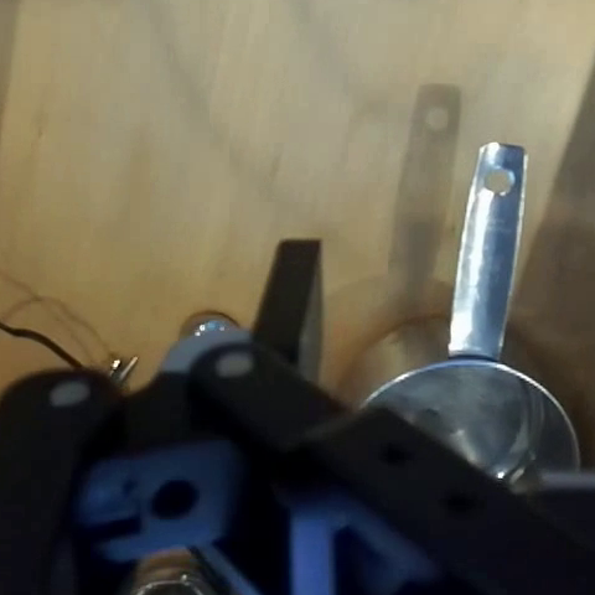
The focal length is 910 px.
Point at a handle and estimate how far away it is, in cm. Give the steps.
Position in the image: (495, 207)
Opposite edges: (473, 354), (503, 144)
Size in pixels = √((503 - 473)² + (354 - 144)²) = 212 px
Actual size ≈ 6.5 cm
Depth = focal length × actual size / size in pixels = 910 × 6.5 / 212 = 27.9 cm
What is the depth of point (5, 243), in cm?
31.5
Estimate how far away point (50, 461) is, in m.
0.095
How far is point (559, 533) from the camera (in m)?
0.077
